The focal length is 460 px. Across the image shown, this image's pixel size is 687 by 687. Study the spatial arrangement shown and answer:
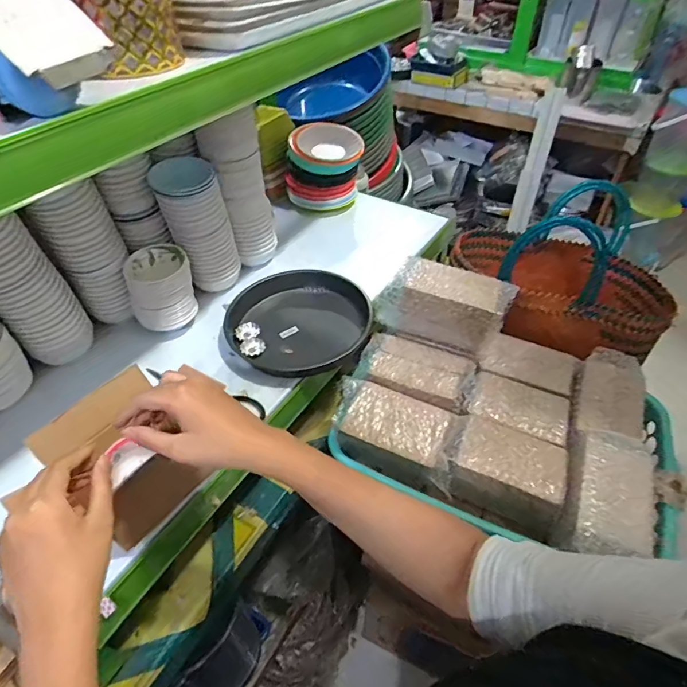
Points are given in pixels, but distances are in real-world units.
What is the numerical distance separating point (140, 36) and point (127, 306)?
1.207 ft

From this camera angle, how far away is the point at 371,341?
0.698 metres

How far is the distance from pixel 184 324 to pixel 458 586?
52.2 centimetres

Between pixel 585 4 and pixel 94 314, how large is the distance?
204.0 cm

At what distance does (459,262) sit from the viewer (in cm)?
85.5

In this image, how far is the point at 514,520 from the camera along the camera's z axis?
1.955 feet

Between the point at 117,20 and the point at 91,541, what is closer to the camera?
the point at 91,541

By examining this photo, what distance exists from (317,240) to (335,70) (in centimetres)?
54.7

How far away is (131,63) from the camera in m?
0.432

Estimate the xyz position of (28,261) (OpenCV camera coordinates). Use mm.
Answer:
(-390, -102, 567)

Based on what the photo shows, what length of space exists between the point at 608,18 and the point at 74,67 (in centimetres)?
213.4

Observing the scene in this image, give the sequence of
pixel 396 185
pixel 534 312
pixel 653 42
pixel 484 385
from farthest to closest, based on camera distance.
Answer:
1. pixel 653 42
2. pixel 396 185
3. pixel 534 312
4. pixel 484 385

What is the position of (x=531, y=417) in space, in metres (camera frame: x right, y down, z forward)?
(0.261, 0.103, 0.634)

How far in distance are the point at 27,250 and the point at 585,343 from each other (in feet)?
2.698

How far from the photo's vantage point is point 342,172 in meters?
0.939

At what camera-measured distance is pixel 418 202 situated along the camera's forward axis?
2308 mm

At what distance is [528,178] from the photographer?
92.5 centimetres

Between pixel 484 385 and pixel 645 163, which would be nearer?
pixel 484 385

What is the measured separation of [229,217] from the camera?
0.729 metres

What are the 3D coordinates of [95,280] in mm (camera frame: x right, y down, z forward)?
(-348, -88, 641)

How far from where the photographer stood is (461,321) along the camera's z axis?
2.152 ft

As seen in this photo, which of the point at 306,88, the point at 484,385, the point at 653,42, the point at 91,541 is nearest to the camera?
the point at 91,541
